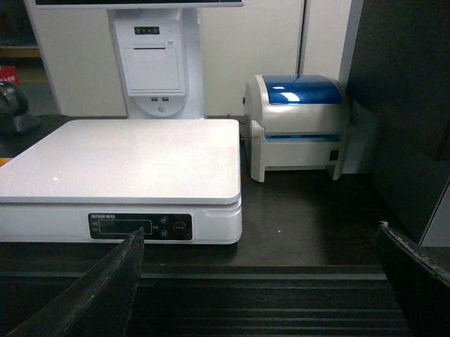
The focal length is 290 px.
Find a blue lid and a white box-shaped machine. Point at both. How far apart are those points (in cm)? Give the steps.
Blue lid: pixel (316, 91), depth ≈ 48.6 cm
White box-shaped machine: pixel (296, 116), depth ≈ 47.9 cm
Gap across the image ≈ 5.7 cm
Depth gap = 48.6 - 47.9 = 0.7 cm
Distance = sqrt(gap across the image^2 + depth gap^2) = sqrt(5.7^2 + 0.7^2) = 5.7 cm
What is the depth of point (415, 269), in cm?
7.7
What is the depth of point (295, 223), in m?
0.441
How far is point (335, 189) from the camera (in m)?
0.520
